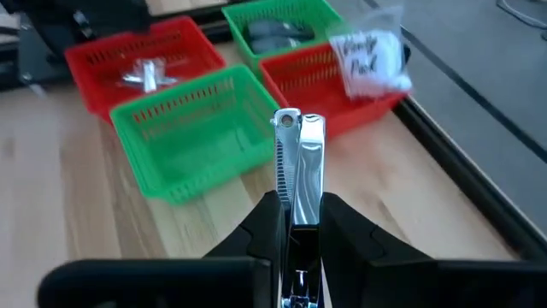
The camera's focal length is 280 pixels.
(1) The point at column 519, row 58 is how far from the camera?
(A) 200.4 centimetres
(B) 308.1 centimetres
Solution: (A) 200.4 centimetres
(2) Which is the far one, the point at column 61, row 222 or the point at column 152, row 80?
(A) the point at column 152, row 80
(B) the point at column 61, row 222
Solution: (A) the point at column 152, row 80
(3) What depth does the camera see the point at column 25, row 251 at?
(A) 11.7 centimetres
(B) 25.1 centimetres
Solution: (B) 25.1 centimetres
(4) I need to know if the point at column 520, row 180 is closer than 300 centimetres to the camera.
(A) Yes
(B) No
Solution: (A) Yes
(5) Roughly how much farther back than the point at column 404, row 151 is the point at column 463, row 37?
(A) 118.9 centimetres
(B) 176.4 centimetres
(C) 261.7 centimetres
Solution: (B) 176.4 centimetres
(6) How far is the point at column 152, row 80 located from the point at column 519, row 58?
(A) 55.7 centimetres
(B) 566.8 centimetres
(C) 120.8 centimetres
(D) 261.6 centimetres
Solution: (D) 261.6 centimetres
